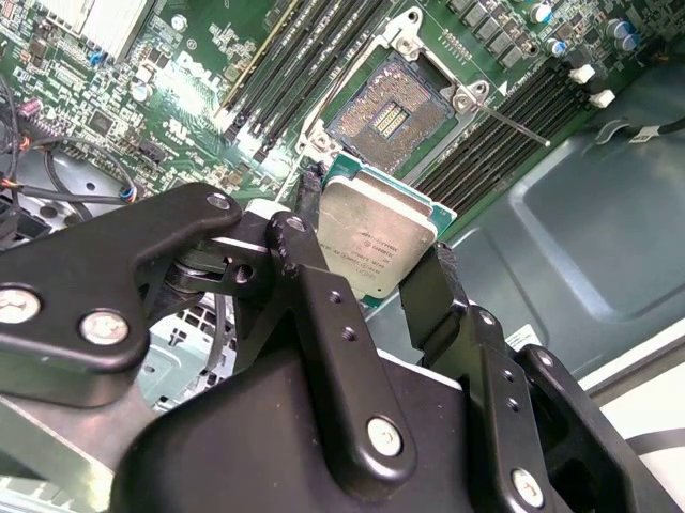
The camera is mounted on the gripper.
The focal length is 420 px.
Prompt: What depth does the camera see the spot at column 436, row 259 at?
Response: Around 0.144 metres

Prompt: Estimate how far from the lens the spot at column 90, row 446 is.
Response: Around 0.056 metres

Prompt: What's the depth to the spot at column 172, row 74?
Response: Around 0.237 metres

